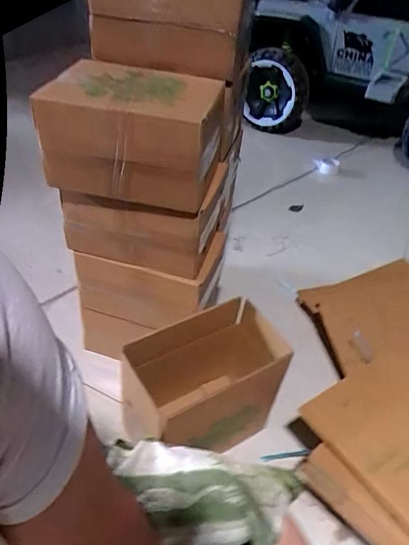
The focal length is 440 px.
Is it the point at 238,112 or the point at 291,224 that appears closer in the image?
the point at 238,112

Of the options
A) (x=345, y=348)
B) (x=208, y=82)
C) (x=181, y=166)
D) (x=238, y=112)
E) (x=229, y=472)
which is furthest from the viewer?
(x=345, y=348)

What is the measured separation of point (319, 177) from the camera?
174.8 cm

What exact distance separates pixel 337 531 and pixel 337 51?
5.009 feet

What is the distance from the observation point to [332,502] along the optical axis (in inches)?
27.60

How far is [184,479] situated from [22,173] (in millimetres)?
513

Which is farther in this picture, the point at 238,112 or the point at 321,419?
the point at 238,112

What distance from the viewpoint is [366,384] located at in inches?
32.54

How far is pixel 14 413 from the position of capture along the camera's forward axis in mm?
217

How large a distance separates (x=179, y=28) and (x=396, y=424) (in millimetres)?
757

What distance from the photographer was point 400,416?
756mm

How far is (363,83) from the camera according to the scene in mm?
1694

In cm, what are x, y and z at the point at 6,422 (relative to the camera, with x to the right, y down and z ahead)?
(-9.7, 7.4, 21.5)

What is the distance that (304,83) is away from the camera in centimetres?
170.2

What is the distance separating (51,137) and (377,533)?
0.762 meters

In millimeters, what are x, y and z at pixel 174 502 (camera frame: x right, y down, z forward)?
(-28, 213, 405)

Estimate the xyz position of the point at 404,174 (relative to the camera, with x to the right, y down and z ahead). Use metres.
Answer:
(0.816, -0.401, 1.793)

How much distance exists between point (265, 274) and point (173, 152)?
0.732 metres

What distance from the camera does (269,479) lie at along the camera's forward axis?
0.471 m

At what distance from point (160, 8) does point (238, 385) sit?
661 millimetres

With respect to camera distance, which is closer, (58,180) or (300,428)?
(58,180)

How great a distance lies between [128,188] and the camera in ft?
2.206

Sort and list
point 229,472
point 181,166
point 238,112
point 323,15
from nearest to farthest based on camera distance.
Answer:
1. point 229,472
2. point 181,166
3. point 238,112
4. point 323,15
